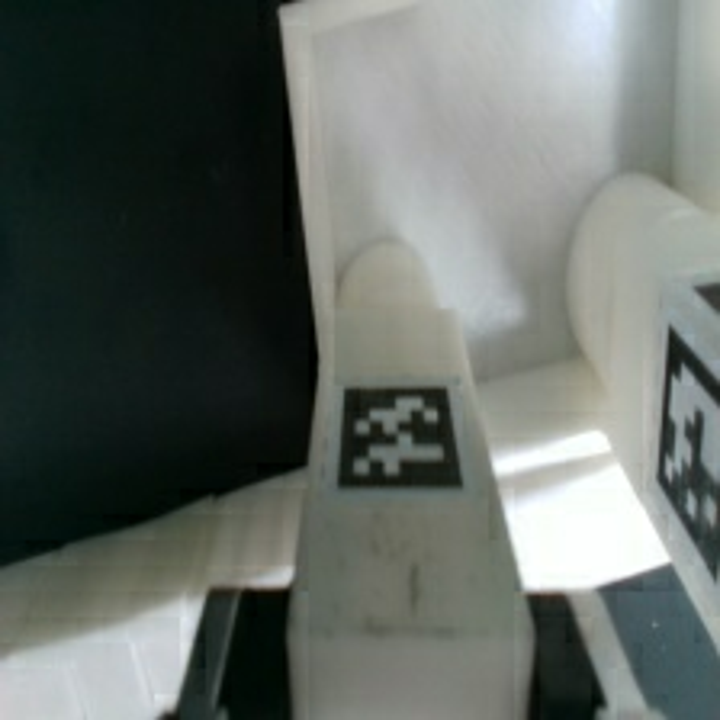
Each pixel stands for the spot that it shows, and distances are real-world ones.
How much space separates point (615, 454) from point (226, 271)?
4.21 inches

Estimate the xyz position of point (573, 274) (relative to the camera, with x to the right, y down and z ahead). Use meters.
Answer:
(0.058, -0.013, 0.143)

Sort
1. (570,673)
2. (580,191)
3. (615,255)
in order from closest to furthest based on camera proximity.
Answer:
(570,673) → (615,255) → (580,191)

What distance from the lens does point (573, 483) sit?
0.131m

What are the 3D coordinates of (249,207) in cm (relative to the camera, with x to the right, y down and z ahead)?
(-3.3, -2.3, 14.3)

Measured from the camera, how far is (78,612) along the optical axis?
12.9 centimetres

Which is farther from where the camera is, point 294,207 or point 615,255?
point 294,207

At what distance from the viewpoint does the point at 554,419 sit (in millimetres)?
136

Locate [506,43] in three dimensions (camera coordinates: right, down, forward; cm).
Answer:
(3.7, -4.6, 13.3)

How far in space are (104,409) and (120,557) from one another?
0.026m

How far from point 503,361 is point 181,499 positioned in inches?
4.07

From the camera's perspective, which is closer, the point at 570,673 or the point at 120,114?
the point at 570,673

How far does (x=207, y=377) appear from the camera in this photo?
153mm

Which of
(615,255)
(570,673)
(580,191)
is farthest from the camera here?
(580,191)

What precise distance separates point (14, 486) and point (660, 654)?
0.218 m

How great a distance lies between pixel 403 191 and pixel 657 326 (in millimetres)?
65

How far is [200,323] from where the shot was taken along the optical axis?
150 mm

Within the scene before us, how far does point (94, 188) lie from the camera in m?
0.141

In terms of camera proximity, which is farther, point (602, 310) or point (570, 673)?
point (602, 310)

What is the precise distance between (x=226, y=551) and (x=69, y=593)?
0.140 feet

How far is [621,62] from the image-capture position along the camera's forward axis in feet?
0.440

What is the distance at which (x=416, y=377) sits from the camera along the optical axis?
0.092 meters

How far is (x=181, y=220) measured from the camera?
143mm
